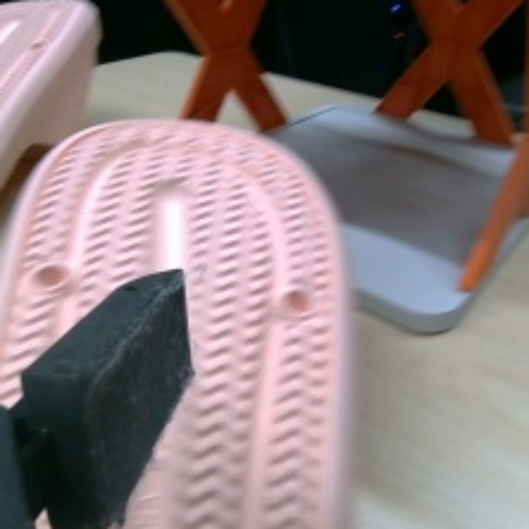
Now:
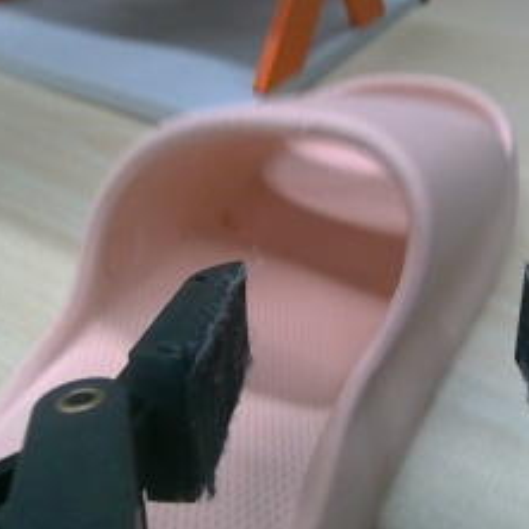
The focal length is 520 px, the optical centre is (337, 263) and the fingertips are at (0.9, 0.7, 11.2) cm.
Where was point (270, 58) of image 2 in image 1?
[479, 262]
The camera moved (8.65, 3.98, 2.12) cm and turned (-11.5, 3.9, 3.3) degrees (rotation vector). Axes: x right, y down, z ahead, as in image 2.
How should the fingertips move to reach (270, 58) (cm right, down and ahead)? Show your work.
Same point in image 1: (479, 262)
Lens distortion: small
Without the rotation = (479, 262) rotated by (11.5, -3.9, -3.3) degrees = (441, 150)
Parallax in x = 441 - 270 = 171 px
Pixels from centre = 441 - 337 = 104 px
Depth = (focal length * move right - pixels from centre * move ahead) / parallax = (520 * 8.65 - 104 * 2.12) / 171 = (4498 - 220.48) / 171 = 4277.52 / 171 = 25.0 cm
Right of the camera = (x - centre x) * depth / focal length = (270 - 337) * 25.0 / 520 = -3.2 cm
Down from the camera = (y - centre y) * depth / focal length = (58 - 263) * 25.0 / 520 = -9.9 cm
From the fingertips = (right, down, depth) - fingertips = (-3.2, -9.9, 25.0) - (0.9, 0.7, 11.2) = (-4.1, -10.6, 13.8) cm
Would closing now pinch that exact spot? no
